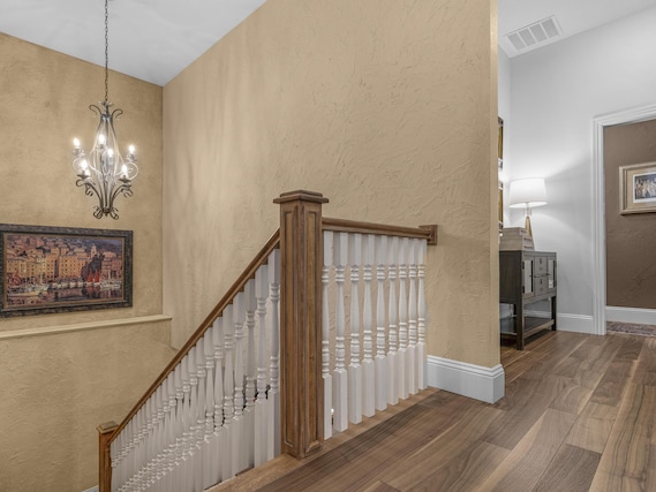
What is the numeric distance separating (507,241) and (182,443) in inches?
110

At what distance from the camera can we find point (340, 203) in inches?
104

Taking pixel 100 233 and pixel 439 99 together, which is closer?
pixel 439 99

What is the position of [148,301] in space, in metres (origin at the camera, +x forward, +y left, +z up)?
(4.59, 2.37, -0.73)

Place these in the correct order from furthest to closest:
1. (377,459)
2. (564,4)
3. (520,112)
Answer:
(520,112) → (564,4) → (377,459)

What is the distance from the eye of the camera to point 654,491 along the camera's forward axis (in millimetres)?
1219

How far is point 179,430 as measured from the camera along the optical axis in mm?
2045

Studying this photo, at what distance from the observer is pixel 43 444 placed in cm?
360

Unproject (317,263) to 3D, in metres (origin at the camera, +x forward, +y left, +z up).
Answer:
(1.53, 0.05, -0.07)

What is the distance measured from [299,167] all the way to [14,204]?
309 centimetres

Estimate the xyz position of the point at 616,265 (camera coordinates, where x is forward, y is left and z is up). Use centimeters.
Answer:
(389, -302, -20)

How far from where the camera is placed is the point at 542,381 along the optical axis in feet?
7.35

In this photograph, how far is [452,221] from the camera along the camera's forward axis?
6.81 ft

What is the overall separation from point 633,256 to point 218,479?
432 cm

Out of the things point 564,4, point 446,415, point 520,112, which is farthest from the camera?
point 520,112

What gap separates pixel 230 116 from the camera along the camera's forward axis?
3.66 meters

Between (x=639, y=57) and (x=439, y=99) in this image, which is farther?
(x=639, y=57)

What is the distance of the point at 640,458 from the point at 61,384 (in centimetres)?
470

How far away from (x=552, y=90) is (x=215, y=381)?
424cm

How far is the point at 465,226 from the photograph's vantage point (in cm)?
202

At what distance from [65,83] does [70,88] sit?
0.07 metres

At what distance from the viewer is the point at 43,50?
12.3ft

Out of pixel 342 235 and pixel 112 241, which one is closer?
pixel 342 235
